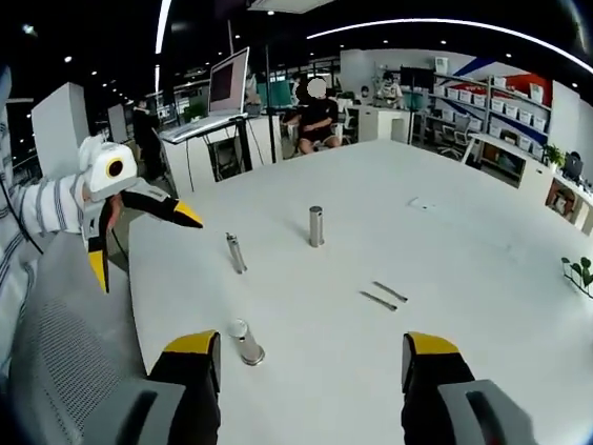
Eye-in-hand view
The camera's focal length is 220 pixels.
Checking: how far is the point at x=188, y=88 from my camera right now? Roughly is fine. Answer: 411 cm.
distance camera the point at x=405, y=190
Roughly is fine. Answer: 52 cm.
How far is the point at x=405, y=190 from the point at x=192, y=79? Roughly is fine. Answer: 557 cm.
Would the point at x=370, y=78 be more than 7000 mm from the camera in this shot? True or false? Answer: False.
